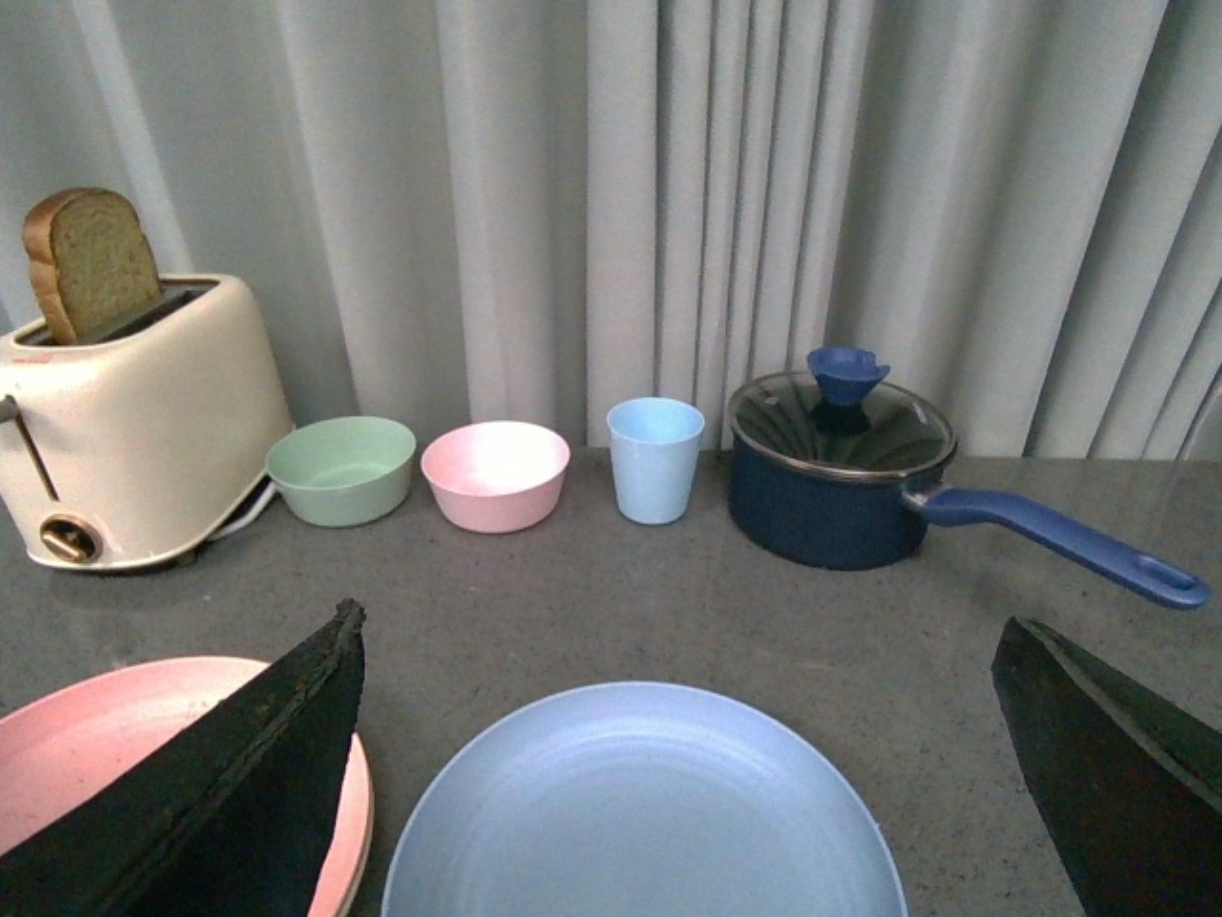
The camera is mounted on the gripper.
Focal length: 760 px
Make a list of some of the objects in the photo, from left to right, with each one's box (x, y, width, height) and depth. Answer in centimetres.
pink plate: [0, 657, 372, 260], 39.1 cm
cream toaster: [0, 275, 294, 296], 49.3 cm
gray curtain: [0, 0, 1222, 458], 63.5 cm
bread slice: [23, 187, 139, 159], 53.0 cm
green bowl: [265, 416, 151, 111], 65.9 cm
light blue plate: [382, 682, 525, 235], 38.6 cm
pink bowl: [420, 420, 151, 113], 65.0 cm
light blue cup: [607, 397, 98, 128], 62.8 cm
glass pot lid: [729, 348, 228, 133], 57.1 cm
dark blue saucepan: [729, 348, 482, 261], 51.6 cm

